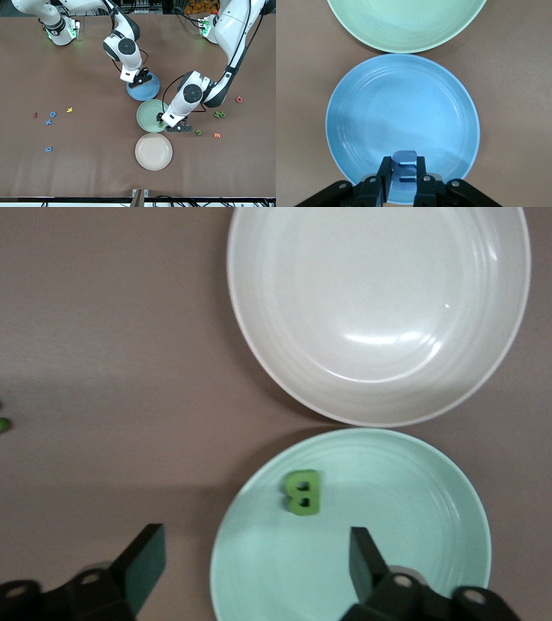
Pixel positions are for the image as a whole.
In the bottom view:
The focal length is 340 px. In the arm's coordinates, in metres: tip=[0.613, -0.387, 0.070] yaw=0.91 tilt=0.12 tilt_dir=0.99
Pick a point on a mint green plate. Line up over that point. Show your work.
Mint green plate: pixel (414, 534)
Where the gripper would land: (252, 502)
Error right in the picture ≈ 0.122 m
Error up in the picture ≈ -0.034 m
Picture right, in the arm's axes = (cos(yaw), sin(yaw)) = (cos(0.91), sin(0.91)) = (0.614, 0.790)
Picture up, in the arm's axes = (-sin(yaw), cos(yaw)) = (-0.790, 0.614)
Move = error right × picture right + error up × picture up = 0.122 × (0.614, 0.790) + (-0.034) × (-0.790, 0.614) = (0.102, 0.076) m
Goal = tip + move = (0.613, -0.387) + (0.102, 0.076) = (0.715, -0.311) m
Distance to move = √(0.102² + 0.076²) = 0.127 m
Already lined up (within 0.02 m)? 0.127 ≥ 0.02, so no
